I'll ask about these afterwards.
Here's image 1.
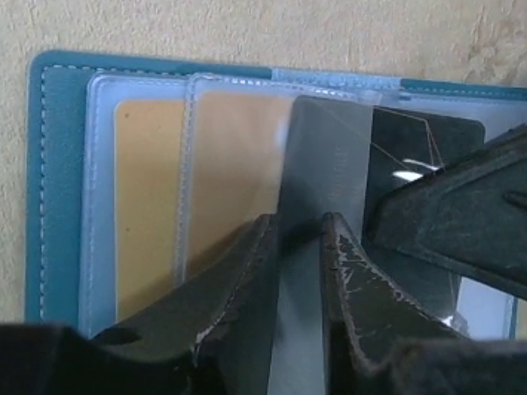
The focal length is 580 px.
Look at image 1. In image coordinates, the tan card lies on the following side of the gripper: left.
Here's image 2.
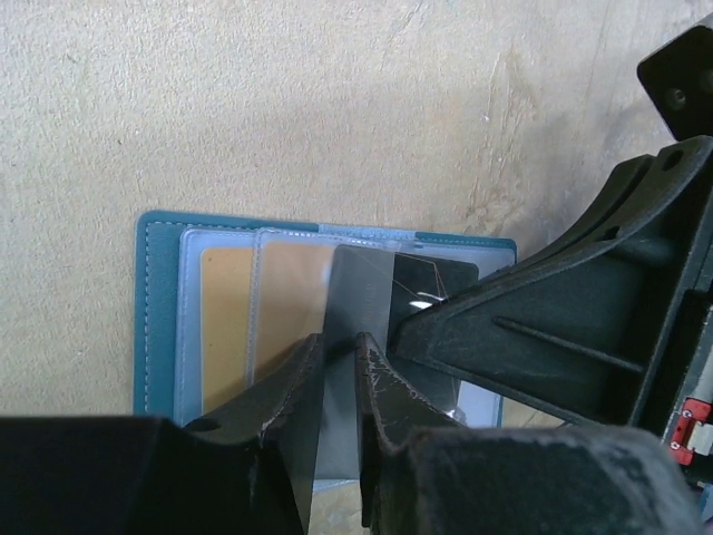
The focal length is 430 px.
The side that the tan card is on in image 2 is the left.
